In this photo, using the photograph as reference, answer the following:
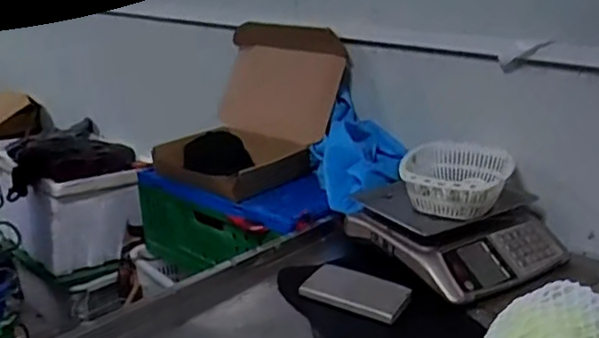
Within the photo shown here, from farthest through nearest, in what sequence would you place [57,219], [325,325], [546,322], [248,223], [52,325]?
[52,325] → [57,219] → [248,223] → [325,325] → [546,322]

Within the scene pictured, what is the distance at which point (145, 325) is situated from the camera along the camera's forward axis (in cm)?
105.7

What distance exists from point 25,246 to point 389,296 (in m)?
1.416

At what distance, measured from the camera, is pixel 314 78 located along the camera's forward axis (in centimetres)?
160.5

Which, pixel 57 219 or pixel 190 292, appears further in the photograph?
pixel 57 219

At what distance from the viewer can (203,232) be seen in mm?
1504

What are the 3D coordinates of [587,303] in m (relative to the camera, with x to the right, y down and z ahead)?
(0.274, 0.129, 0.594)

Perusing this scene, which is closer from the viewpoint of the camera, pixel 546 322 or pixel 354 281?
pixel 546 322

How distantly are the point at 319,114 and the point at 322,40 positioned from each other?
0.193 m

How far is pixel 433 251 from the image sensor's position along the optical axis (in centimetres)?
109.9

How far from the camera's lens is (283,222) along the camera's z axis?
1326 millimetres

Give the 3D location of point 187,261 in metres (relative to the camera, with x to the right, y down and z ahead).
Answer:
(-0.281, 0.234, 1.566)

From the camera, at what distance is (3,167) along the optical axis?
1.970 metres

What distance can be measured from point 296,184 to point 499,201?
0.478 m

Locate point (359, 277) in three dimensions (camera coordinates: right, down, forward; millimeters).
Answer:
(107, 192, 1107)

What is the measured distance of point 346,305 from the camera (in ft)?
3.470

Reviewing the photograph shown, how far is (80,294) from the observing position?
1963 mm

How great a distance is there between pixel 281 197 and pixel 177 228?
315 mm

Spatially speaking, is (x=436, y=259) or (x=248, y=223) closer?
(x=436, y=259)

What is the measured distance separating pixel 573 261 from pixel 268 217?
610 mm

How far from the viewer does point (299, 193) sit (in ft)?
4.693

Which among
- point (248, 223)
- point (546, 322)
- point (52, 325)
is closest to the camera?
point (546, 322)

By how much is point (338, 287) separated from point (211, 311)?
0.740 ft
